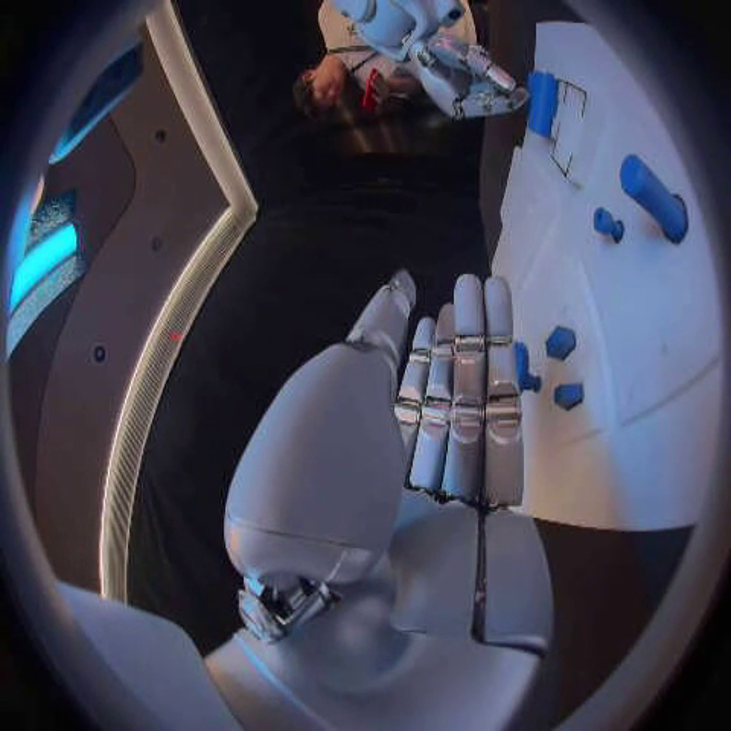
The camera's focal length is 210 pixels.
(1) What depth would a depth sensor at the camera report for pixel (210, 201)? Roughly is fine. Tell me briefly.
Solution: Maybe 40 inches.
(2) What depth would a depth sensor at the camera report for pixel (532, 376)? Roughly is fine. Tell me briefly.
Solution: Maybe 6 inches.
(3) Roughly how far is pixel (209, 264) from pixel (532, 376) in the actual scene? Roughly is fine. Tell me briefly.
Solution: It's about 67 inches.
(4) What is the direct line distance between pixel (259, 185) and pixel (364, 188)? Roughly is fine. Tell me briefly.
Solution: Somewhere around 34 inches.
